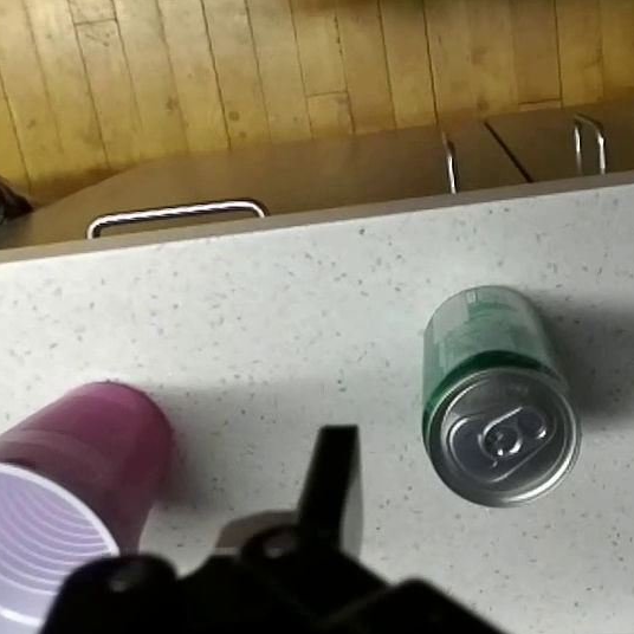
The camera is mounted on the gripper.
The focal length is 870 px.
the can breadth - 50 millimetres
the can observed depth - 295 millimetres
